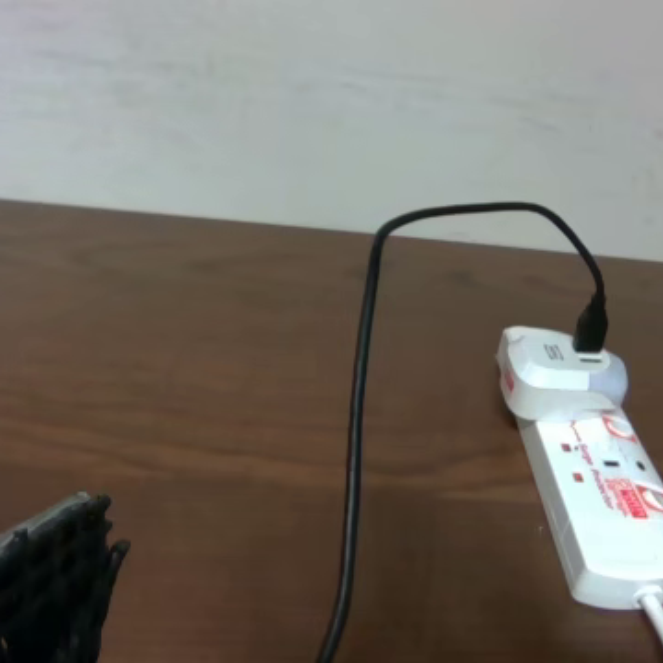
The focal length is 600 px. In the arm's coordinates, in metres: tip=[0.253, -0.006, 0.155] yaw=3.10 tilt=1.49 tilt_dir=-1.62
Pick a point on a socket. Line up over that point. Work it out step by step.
Socket: pixel (601, 481)
Where the gripper would land: below the picture
Offset right in the picture ≈ 0.120 m
Offset up in the picture ≈ 0.164 m
Picture right, in the arm's axes = (cos(yaw), sin(yaw)) = (cos(3.10), sin(3.10)) = (-0.999, 0.042)
Picture up, in the arm's axes = (-sin(yaw), cos(yaw)) = (-0.042, -0.999)
Move = offset right · picture right + offset up · picture up = 0.120 · (-0.999, 0.042) + 0.164 · (-0.042, -0.999) = (-0.127, -0.159) m
Goal = tip + move = (0.253, -0.006) + (-0.127, -0.159) = (0.126, -0.165) m
Length of the move = √((-0.127)² + (-0.159)²) = 0.203 m
Lined up before moving (within 0.02 m)? 0.203 ≥ 0.02, so no
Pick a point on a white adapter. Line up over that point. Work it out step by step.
White adapter: pixel (560, 365)
Where the gripper would land: below the picture
Offset right in the picture ≈ 0.104 m
Offset up in the picture ≈ 0.220 m
Picture right, in the arm's axes = (cos(yaw), sin(yaw)) = (cos(3.10), sin(3.10)) = (-0.999, 0.042)
Picture up, in the arm's axes = (-sin(yaw), cos(yaw)) = (-0.042, -0.999)
Move = offset right · picture right + offset up · picture up = 0.104 · (-0.999, 0.042) + 0.220 · (-0.042, -0.999) = (-0.113, -0.215) m
Goal = tip + move = (0.253, -0.006) + (-0.113, -0.215) = (0.140, -0.221) m
Length of the move = √((-0.113)² + (-0.215)²) = 0.243 m
Lined up before moving (within 0.02 m)? 0.243 ≥ 0.02, so no
